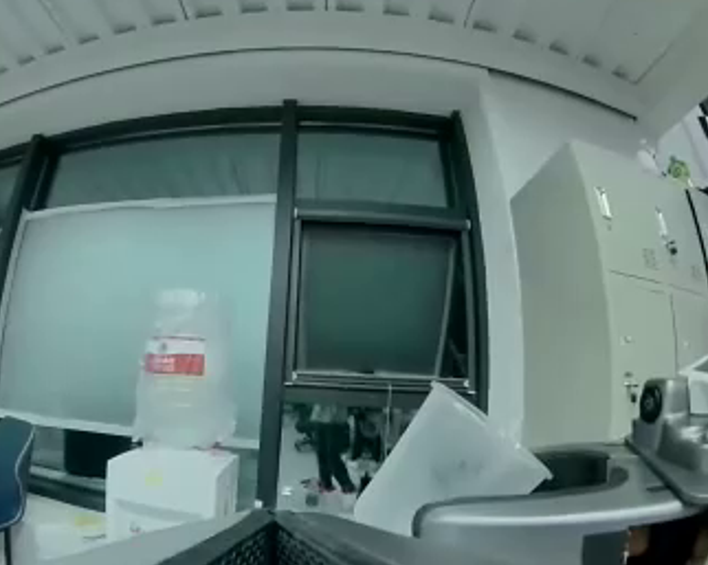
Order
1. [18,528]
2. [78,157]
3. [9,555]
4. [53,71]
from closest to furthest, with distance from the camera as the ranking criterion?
[9,555], [18,528], [53,71], [78,157]

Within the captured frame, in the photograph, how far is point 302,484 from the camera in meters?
1.329

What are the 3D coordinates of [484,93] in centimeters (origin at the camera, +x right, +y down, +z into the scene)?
(70.1, -98.2, 169.4)

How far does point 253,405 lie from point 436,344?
38.26 inches

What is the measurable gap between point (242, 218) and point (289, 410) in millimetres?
976

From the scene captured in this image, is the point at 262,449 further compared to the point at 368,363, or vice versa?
the point at 368,363

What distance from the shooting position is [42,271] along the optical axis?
1.399 metres

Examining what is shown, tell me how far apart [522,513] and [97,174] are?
7.997ft

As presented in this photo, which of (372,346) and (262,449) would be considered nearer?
(262,449)

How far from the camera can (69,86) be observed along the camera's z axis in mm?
1404

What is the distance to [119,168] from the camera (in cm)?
174.0

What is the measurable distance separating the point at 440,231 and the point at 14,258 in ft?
8.058

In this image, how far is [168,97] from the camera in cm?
166.6

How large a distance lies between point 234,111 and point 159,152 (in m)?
0.523

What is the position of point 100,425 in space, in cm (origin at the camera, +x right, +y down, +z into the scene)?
(-121.3, 66.8, 119.6)

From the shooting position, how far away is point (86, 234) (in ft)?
4.948

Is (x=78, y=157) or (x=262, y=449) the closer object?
(x=262, y=449)

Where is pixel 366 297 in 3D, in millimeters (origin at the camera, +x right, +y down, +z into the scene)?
(62, 75, 1700)

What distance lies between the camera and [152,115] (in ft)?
5.774

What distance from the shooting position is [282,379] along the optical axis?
4.344ft

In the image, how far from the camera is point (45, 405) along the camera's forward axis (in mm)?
1170

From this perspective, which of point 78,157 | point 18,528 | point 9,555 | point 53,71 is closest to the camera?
point 9,555

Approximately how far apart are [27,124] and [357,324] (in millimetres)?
2507
